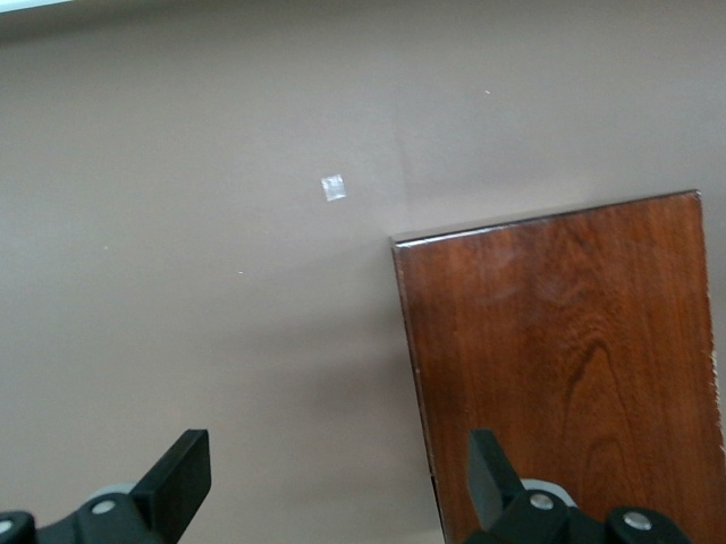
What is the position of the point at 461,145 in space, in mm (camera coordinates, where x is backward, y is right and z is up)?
(-564, 121, 169)

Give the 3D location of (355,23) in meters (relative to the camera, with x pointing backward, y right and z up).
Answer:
(-0.546, -0.014, 0.318)

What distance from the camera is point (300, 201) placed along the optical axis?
0.572m

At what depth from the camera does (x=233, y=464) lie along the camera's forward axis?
612mm

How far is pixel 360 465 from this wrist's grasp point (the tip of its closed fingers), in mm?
489

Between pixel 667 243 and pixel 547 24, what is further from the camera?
pixel 547 24

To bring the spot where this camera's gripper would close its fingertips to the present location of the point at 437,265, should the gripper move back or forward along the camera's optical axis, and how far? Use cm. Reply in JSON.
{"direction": "forward", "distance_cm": 20.7}

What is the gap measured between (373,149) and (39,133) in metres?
0.435

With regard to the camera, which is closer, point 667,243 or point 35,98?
point 667,243

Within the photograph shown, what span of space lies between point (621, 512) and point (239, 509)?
63.7 cm

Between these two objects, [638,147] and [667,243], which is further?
[638,147]

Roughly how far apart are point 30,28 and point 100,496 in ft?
2.217

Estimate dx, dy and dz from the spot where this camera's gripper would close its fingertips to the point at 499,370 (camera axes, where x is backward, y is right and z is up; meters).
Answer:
(-0.216, 0.126, -0.019)

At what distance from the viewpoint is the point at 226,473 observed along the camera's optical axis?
24.17 inches

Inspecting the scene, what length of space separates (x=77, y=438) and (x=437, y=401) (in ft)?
1.745

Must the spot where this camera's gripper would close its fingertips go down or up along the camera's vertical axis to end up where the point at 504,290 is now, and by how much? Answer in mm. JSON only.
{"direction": "up", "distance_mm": 51}

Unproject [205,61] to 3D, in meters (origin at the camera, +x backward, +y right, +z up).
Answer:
(-0.553, -0.204, 0.273)

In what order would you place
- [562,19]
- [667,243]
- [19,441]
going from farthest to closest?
[19,441]
[562,19]
[667,243]

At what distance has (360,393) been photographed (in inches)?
23.60

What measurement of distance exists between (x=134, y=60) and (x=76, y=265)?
27.8 cm

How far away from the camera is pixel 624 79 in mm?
552

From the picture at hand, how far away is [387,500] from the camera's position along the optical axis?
2.019ft

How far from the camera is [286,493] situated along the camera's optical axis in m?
0.616

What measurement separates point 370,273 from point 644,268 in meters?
0.314

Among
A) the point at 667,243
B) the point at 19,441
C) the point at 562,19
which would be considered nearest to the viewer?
the point at 667,243

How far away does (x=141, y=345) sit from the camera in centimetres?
59.6

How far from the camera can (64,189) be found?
57.4 centimetres
